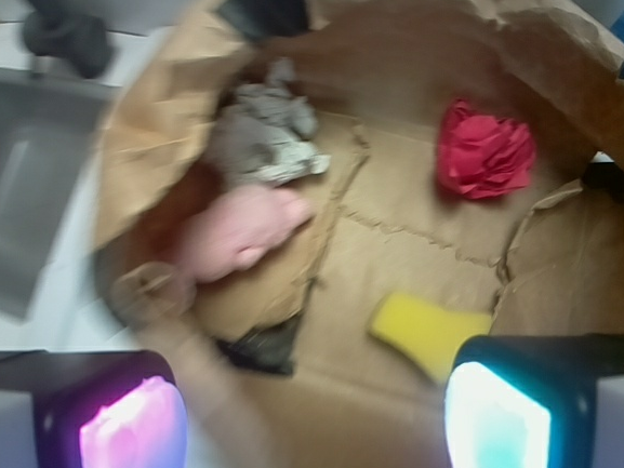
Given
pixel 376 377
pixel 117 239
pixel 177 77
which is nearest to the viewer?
pixel 117 239

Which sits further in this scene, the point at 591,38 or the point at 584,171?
the point at 584,171

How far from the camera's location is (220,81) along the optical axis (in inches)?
5.42

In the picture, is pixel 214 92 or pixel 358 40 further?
pixel 358 40

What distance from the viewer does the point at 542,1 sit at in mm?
146

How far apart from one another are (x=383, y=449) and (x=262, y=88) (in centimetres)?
21.4

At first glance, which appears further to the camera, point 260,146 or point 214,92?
point 260,146

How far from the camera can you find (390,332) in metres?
0.19

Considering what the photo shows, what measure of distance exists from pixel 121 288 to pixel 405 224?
0.17 metres

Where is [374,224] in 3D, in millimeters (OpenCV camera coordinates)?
(38, -6, 219)

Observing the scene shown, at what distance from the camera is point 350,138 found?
228 mm

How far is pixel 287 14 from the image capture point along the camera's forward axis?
13.9 centimetres

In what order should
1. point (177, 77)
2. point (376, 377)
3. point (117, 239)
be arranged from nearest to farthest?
point (117, 239) < point (177, 77) < point (376, 377)

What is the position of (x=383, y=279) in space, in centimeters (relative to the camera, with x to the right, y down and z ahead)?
(4.2, 2.7, 21.3)

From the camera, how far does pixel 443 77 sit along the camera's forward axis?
211 millimetres

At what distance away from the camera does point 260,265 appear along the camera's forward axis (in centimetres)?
20.9

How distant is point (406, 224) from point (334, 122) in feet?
0.26

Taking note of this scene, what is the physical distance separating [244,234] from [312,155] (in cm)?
5.9

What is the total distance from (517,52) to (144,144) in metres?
0.18

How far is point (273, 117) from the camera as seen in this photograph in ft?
0.65

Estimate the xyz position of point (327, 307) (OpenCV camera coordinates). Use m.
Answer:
(0.009, 0.043, 0.209)

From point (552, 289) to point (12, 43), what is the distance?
1.521ft

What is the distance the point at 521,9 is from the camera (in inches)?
6.06
